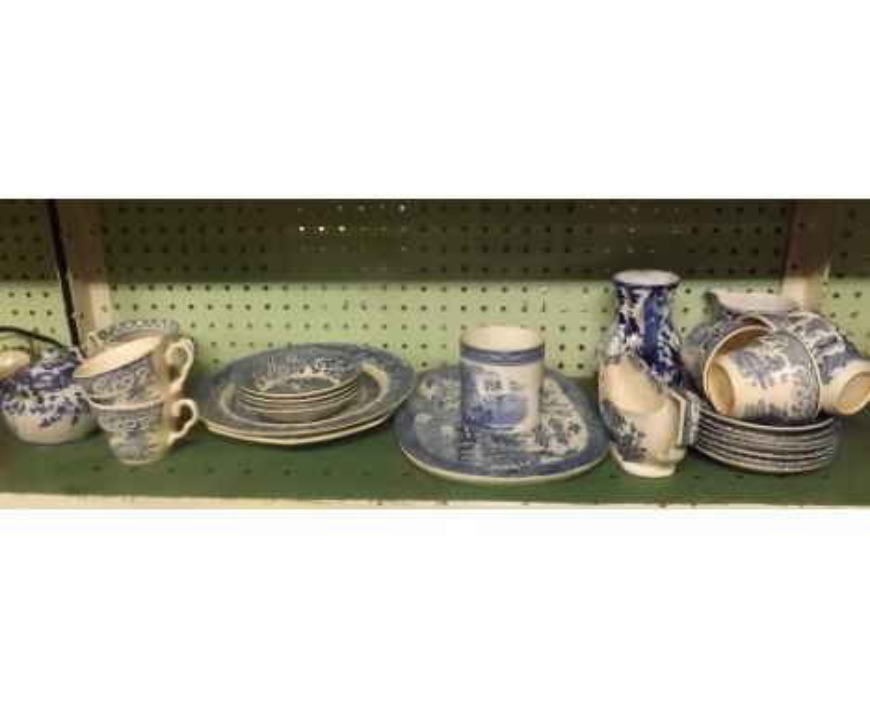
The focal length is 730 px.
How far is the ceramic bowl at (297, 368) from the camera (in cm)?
108.0
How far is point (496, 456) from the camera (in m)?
0.961
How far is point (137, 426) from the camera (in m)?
0.940
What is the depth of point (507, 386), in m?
0.954
